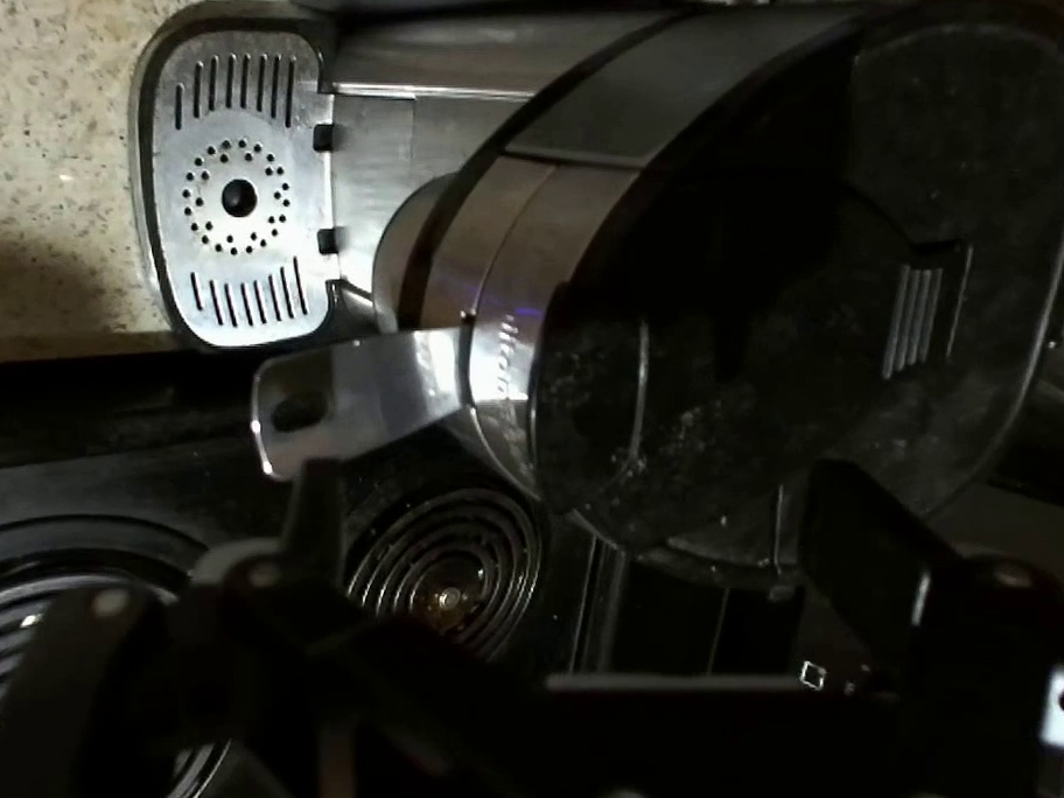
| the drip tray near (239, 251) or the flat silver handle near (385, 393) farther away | The drip tray. |
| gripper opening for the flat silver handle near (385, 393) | 1.0 in. |
